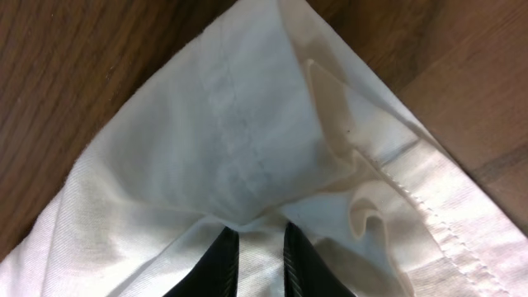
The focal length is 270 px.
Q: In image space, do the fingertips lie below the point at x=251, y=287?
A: no
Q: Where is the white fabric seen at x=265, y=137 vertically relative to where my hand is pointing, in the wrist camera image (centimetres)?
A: up 4.0
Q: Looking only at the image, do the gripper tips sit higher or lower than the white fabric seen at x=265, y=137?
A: lower
